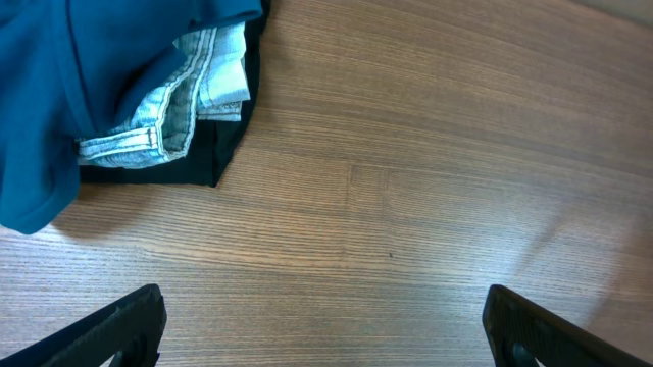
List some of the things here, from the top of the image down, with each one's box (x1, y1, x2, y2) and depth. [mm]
blue cloth garment: [0, 0, 261, 233], 158 mm
black folded cloth: [81, 0, 270, 187], 255 mm
blue cloth garment: [79, 22, 250, 168], 228 mm

